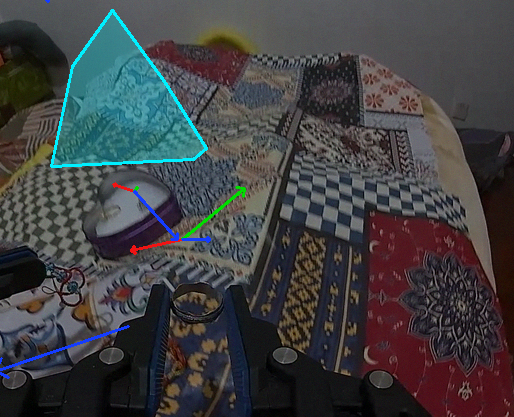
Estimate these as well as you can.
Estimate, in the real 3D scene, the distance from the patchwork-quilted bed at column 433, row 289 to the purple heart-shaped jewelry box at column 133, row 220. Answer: Approx. 29 centimetres
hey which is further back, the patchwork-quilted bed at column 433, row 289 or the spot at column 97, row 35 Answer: The spot at column 97, row 35
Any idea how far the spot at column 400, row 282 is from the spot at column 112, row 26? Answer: Approx. 162 centimetres
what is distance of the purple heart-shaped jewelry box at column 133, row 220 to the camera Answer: Approx. 29 centimetres
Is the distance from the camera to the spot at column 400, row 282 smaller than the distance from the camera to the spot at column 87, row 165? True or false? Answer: True
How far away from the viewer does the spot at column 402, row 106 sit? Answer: Approx. 58 centimetres
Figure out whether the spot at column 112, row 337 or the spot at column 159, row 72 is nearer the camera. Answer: The spot at column 112, row 337
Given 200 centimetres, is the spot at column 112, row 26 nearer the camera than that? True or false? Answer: True
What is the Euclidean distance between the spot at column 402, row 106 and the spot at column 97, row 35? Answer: Approx. 146 centimetres
